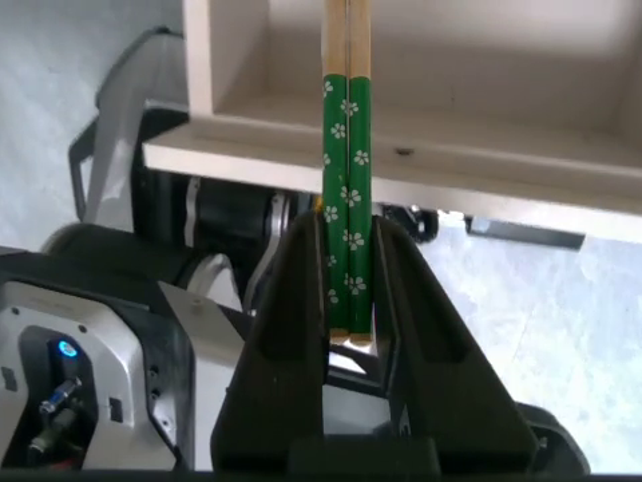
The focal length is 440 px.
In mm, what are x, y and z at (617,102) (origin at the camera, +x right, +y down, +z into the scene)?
(258, -121, 383)

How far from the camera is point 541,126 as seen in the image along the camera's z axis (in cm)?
39.6

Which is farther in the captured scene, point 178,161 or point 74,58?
point 74,58

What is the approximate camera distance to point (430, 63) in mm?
401

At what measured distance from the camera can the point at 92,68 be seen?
2.698 feet

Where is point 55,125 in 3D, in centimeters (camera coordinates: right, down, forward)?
(-56.5, -24.6, 91.7)

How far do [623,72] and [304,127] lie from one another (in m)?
0.288

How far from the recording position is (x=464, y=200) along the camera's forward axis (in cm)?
28.7

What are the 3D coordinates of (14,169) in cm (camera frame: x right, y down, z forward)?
(-72.5, -16.9, 101.6)

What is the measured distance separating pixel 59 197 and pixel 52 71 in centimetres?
31.2

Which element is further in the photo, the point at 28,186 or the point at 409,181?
the point at 28,186

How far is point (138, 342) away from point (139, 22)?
652 millimetres

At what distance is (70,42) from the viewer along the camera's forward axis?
809 millimetres

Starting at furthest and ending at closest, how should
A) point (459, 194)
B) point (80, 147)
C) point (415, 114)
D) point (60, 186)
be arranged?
point (60, 186)
point (80, 147)
point (415, 114)
point (459, 194)

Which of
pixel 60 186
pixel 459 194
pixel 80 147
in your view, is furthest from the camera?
pixel 60 186

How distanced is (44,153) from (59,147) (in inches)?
1.84

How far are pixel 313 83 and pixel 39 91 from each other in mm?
743

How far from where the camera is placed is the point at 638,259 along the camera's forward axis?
739 millimetres

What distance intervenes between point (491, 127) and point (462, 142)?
7.2 cm

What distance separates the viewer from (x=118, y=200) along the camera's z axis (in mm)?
688

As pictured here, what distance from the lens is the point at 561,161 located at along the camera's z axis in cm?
30.0

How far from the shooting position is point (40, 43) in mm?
823
